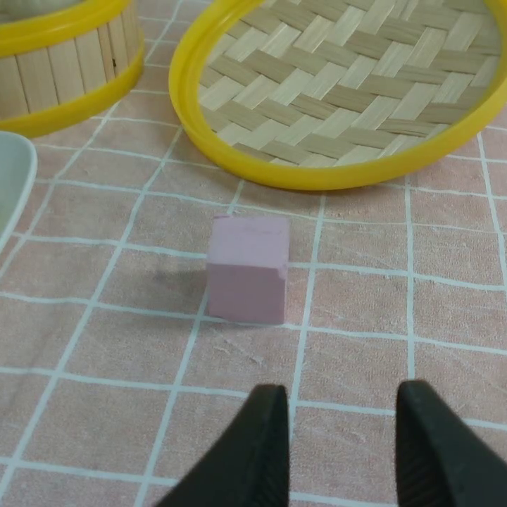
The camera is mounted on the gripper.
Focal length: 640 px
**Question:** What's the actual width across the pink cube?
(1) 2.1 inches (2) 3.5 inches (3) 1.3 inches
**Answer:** 3

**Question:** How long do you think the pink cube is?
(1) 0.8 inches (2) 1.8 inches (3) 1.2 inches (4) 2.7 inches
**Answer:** 2

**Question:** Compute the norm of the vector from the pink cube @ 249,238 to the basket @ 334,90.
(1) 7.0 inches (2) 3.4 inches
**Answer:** 1

